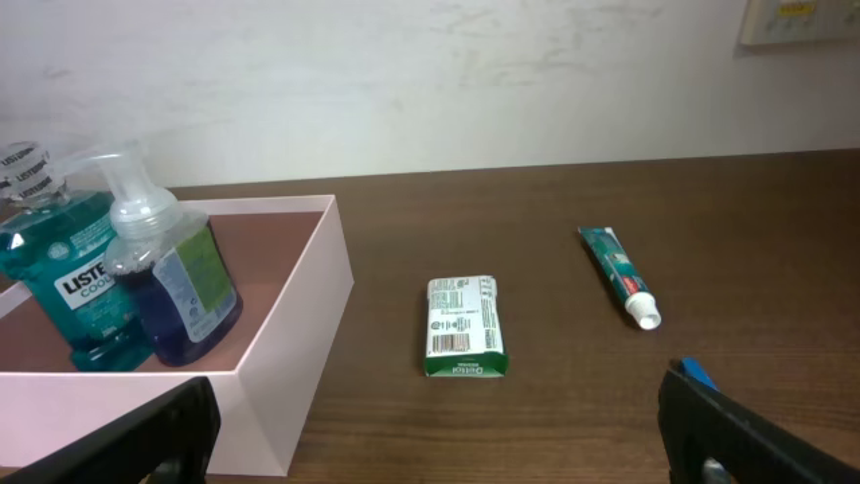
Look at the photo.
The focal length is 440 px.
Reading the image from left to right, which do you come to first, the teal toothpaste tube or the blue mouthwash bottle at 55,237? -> the blue mouthwash bottle
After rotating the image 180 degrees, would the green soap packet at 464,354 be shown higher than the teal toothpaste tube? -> yes
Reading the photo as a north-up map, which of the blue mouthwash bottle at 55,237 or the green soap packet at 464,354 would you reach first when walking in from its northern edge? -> the blue mouthwash bottle
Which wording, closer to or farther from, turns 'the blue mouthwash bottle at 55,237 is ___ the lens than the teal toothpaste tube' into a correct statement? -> closer to
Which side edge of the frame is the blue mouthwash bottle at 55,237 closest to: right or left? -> left
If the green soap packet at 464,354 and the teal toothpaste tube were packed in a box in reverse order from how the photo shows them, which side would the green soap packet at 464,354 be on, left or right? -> right
